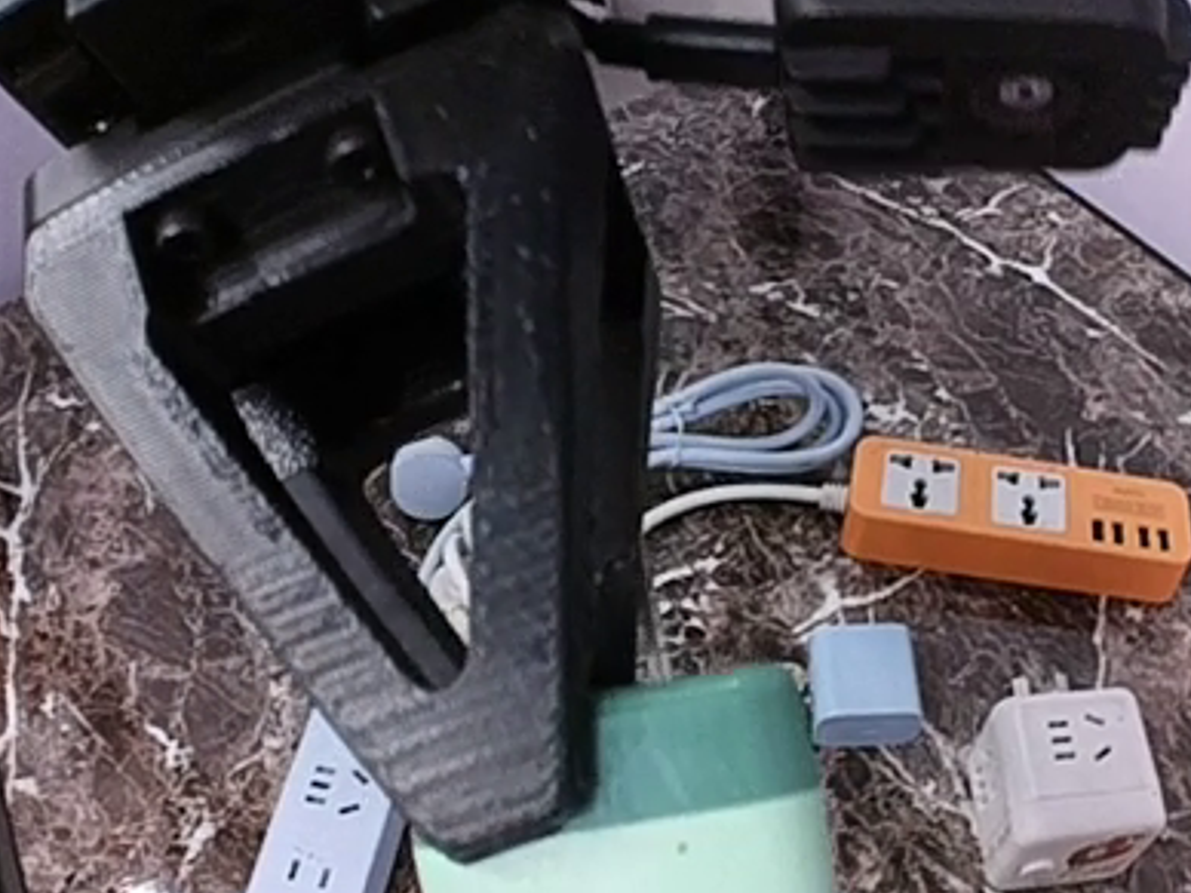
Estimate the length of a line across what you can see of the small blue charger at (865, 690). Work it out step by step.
True span ≈ 4.6 cm
Edges: (862, 628), (869, 744)
Span in pixels = √((869 − 862)² + (744 − 628)²) = 116 px
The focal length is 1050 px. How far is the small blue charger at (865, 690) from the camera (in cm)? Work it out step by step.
Distance from the camera = focal length × true span ÷ span in pixels = 1050 × 4.6 ÷ 116 = 41.6 cm
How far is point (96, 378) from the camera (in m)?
0.09
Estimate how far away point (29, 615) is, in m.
0.43
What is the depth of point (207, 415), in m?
0.10
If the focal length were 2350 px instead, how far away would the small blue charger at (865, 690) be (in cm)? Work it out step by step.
Distance from the camera = focal length × true span ÷ span in pixels = 2350 × 4.6 ÷ 116 = 93.2 cm
